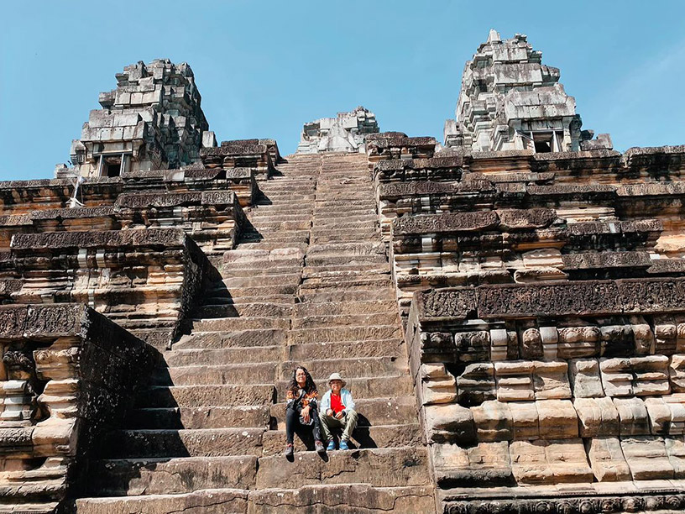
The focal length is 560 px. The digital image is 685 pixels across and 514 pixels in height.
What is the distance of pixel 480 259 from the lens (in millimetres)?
6684

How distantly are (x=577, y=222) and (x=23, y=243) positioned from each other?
780 cm

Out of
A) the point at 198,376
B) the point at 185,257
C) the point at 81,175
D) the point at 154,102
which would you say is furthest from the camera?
the point at 154,102

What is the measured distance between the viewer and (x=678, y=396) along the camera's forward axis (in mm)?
4062

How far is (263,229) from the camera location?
31.9 feet

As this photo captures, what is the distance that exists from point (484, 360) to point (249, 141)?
35.8 feet

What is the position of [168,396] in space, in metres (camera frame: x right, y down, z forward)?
(-1.66, 1.33, 5.32)

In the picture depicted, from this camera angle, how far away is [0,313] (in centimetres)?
447

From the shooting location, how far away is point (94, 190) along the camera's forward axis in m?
11.8

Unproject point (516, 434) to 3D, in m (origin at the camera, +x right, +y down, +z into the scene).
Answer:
(1.24, 1.27, 3.98)

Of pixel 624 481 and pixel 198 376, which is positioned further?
pixel 198 376

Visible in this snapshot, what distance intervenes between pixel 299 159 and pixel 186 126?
11.7 m

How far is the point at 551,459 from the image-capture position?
12.8 feet

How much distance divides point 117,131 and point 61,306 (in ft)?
47.4

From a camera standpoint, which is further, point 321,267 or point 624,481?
point 321,267

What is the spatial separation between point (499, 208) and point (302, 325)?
394 centimetres

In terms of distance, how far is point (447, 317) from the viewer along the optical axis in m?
4.21

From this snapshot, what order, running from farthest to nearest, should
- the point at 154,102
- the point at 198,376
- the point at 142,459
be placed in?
the point at 154,102, the point at 198,376, the point at 142,459

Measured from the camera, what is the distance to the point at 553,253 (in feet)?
22.4

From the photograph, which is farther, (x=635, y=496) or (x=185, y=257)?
(x=185, y=257)

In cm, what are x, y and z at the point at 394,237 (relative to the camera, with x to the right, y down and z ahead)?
(62, -23, 664)

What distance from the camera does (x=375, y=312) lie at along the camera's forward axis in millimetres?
6496

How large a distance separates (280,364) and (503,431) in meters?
2.37
